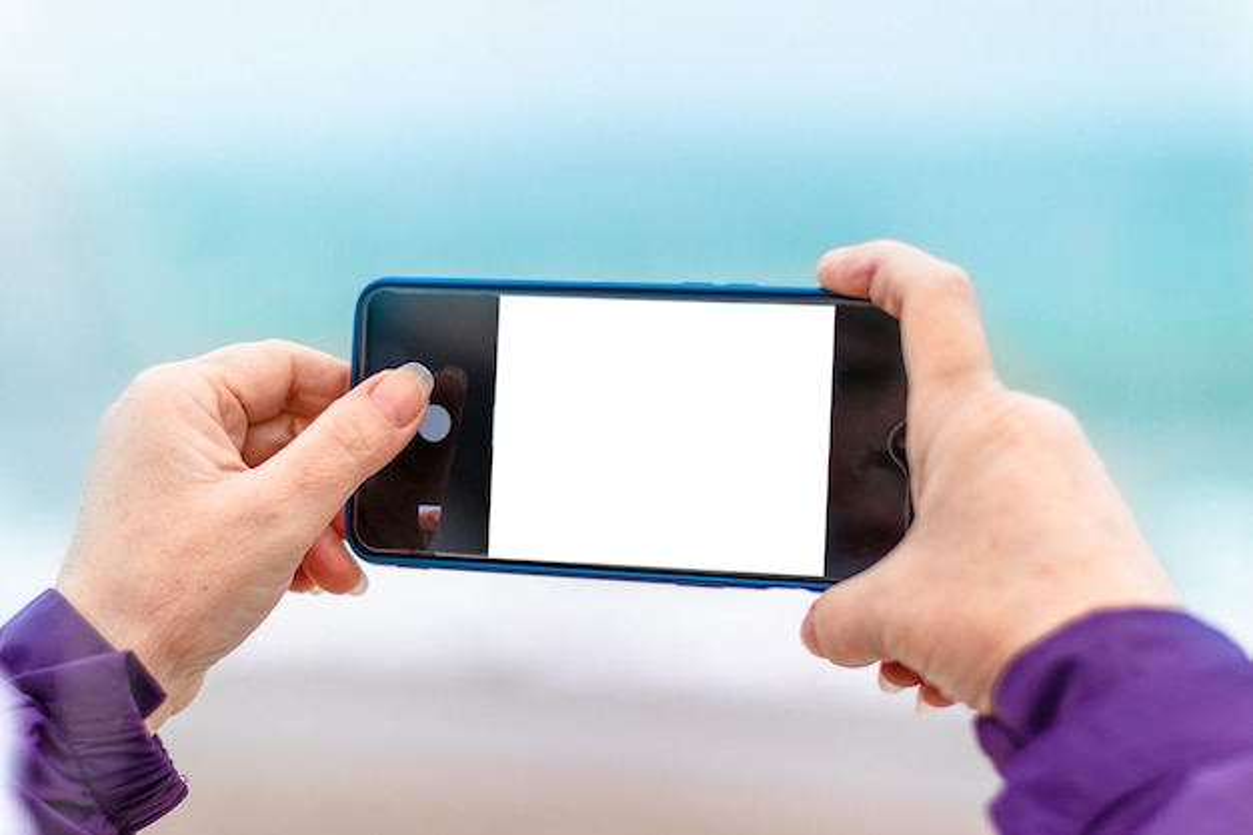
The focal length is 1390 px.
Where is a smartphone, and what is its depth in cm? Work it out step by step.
Pixel: (639, 431)
Edges: (355, 379), (903, 443)
Size in the image = √((903 - 355)² + (443 - 379)²) = 552 px
Physical size ≈ 15.0 cm
Distance from the camera = focal length × physical size / size in the image = 1390 × 15.0 / 552 = 37.8 cm
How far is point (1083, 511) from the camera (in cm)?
30.4
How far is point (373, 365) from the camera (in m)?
0.378
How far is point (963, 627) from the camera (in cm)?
30.5
